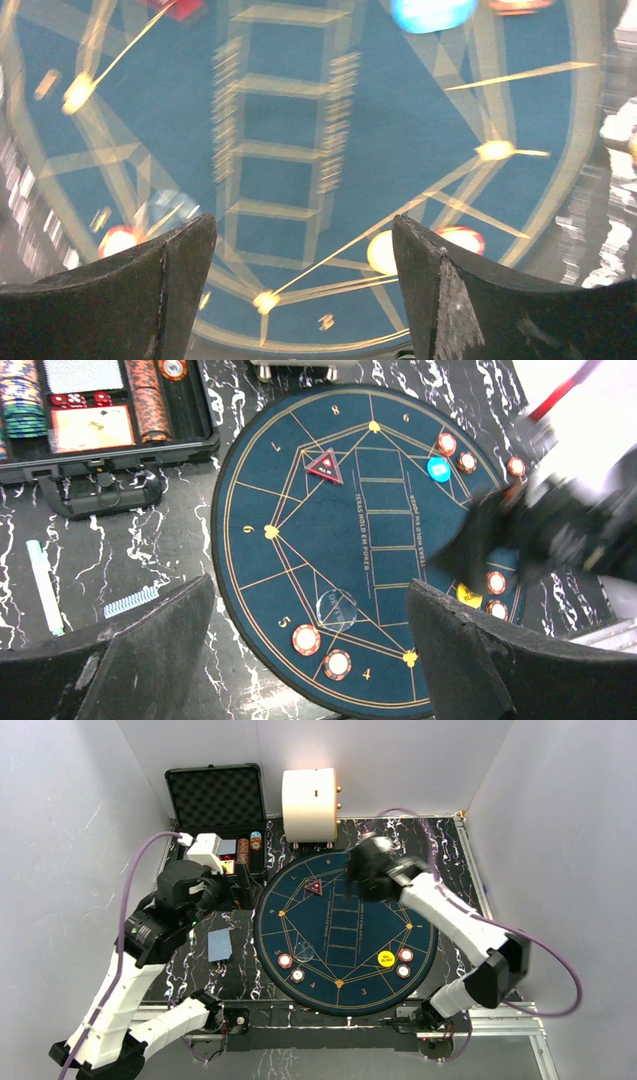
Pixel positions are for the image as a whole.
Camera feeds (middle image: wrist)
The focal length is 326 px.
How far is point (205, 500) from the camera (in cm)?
48.5
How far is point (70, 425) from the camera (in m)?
0.435
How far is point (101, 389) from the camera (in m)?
0.460
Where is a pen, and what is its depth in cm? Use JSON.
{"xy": [46, 586], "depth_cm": 40.2}
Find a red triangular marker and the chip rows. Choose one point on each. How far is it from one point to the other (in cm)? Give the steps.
Red triangular marker: at (324, 467), depth ≈ 54.1 cm
Chip rows: at (143, 398), depth ≈ 45.4 cm
Gap in the image plane ≈ 27.1 cm
Depth gap = 54.1 - 45.4 = 8.7 cm
Total distance = √(gap in the image plane² + depth gap²) = √(27.1² + 8.7²) = 28.5 cm
